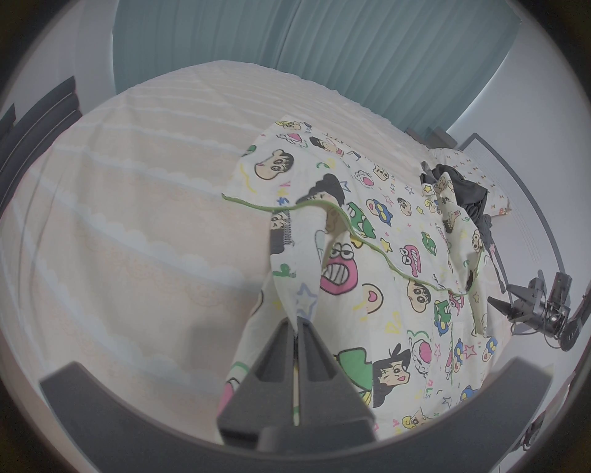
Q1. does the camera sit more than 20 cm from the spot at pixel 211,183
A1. nope

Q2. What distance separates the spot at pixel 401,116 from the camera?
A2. Estimated at 106.2 cm.

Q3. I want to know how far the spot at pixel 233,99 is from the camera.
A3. Somewhere near 27.1 cm.

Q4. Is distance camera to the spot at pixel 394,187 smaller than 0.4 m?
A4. yep

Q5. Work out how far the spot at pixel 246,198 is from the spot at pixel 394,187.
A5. Roughly 28.3 cm.

